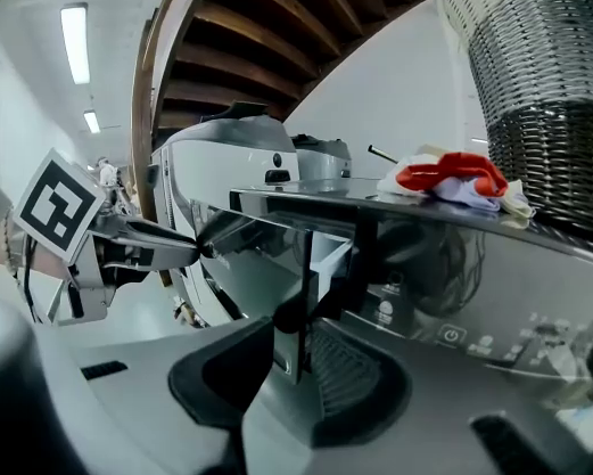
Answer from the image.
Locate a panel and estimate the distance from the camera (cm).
446,284, 9 centimetres
